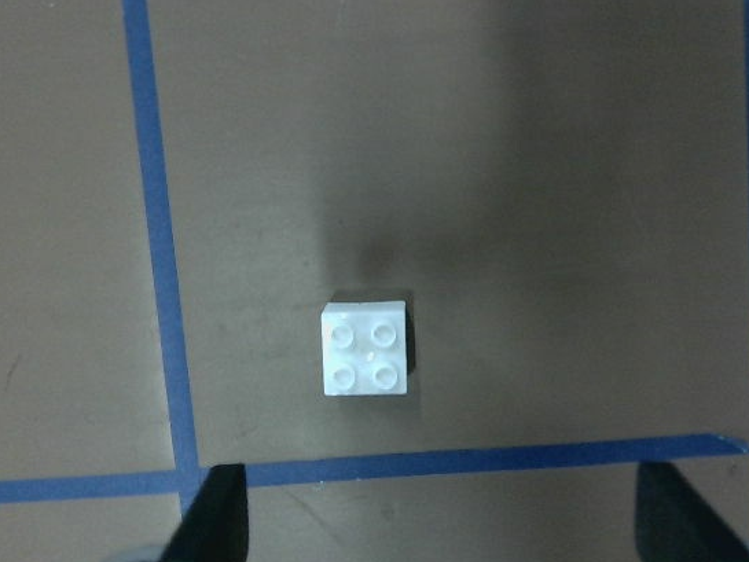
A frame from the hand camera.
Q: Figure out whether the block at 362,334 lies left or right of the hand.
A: Left
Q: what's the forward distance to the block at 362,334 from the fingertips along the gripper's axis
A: About 8.4 cm
